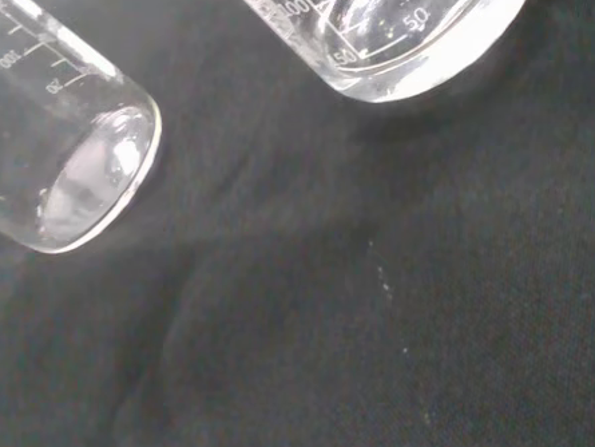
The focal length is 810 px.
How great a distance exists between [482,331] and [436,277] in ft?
0.056

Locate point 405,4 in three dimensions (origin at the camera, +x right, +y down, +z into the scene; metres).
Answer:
(0.023, -0.047, 0.174)

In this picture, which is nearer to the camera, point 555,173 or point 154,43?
point 555,173

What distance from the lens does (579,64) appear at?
0.163 meters

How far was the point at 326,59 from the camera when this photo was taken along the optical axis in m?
0.190

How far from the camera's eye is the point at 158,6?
0.320 m

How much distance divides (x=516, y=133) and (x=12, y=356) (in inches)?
6.50

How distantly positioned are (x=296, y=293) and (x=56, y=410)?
0.080 m

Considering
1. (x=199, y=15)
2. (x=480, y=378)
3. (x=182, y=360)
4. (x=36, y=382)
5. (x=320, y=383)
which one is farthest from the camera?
(x=199, y=15)

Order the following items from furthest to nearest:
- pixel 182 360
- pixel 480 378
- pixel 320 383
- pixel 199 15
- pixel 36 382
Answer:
pixel 199 15 → pixel 36 382 → pixel 182 360 → pixel 320 383 → pixel 480 378

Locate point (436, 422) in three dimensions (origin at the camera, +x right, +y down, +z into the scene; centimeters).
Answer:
(2.4, 3.5, 14.2)

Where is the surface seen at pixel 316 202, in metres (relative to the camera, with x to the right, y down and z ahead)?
(0.004, -0.005, 0.195)

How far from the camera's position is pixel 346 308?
6.71 inches

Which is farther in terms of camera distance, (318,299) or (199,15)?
(199,15)

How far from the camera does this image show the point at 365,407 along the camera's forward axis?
15.4 centimetres

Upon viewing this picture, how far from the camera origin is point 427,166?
177 millimetres

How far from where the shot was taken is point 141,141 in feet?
0.845

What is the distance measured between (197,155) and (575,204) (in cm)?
12.6

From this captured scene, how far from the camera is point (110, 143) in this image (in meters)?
0.252

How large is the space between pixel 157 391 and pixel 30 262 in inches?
3.88

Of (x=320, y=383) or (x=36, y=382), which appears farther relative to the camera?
(x=36, y=382)

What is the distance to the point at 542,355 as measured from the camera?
135mm

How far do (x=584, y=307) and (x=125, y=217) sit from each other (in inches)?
6.06
